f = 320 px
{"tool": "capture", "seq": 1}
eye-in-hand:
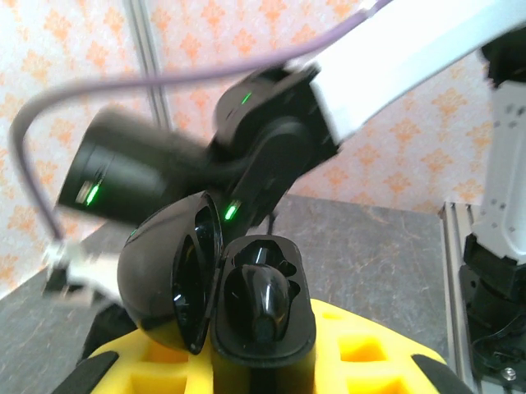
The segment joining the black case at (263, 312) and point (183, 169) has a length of 14.8 centimetres.
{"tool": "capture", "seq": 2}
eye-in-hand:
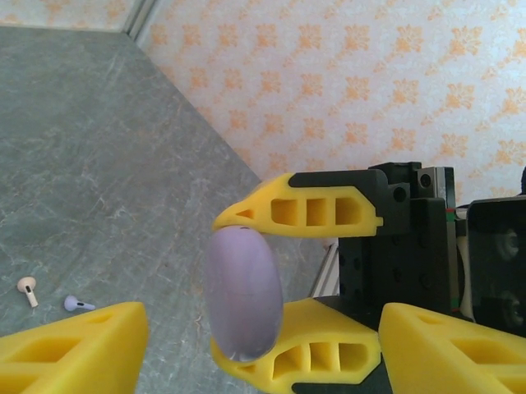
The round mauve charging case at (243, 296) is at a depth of 10.0 centimetres.
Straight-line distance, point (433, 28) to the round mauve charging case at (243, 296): 65.4 centimetres.
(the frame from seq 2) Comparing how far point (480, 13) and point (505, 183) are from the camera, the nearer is point (480, 13).
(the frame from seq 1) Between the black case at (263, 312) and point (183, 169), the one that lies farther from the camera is point (183, 169).
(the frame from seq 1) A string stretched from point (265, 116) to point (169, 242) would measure 13.6 centimetres.
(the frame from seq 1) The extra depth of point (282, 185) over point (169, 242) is 13.4 centimetres.
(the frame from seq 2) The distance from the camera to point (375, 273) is 16.1 centimetres.
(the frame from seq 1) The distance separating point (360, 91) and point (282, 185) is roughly 7.5 centimetres.
